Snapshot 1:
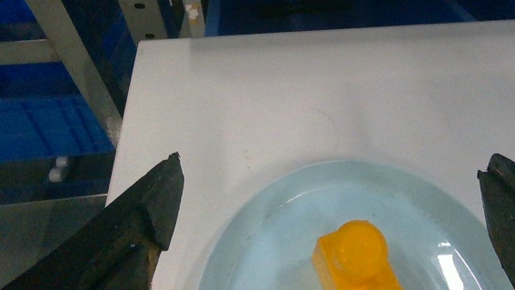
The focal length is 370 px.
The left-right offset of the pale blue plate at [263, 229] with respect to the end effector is 1 inch left.
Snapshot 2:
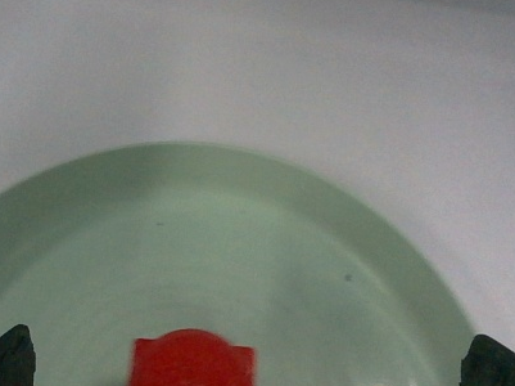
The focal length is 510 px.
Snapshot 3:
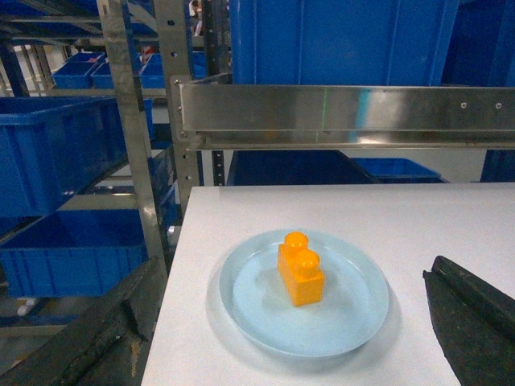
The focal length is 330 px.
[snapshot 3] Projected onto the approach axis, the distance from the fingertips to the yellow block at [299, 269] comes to 7 inches.
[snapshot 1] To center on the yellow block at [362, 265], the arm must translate right.
